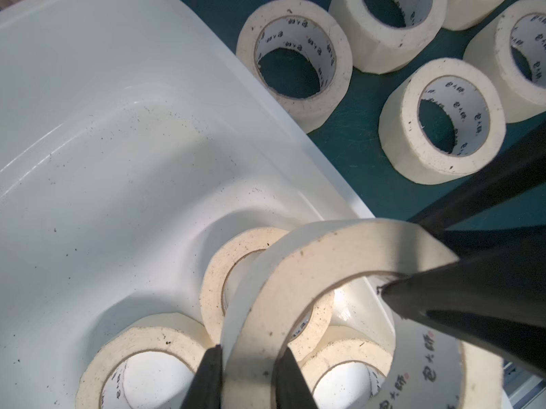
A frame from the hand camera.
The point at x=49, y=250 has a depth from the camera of 19.5cm.
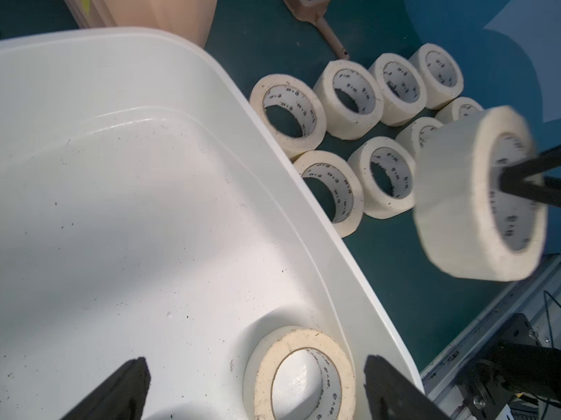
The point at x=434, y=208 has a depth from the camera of 18.7cm.
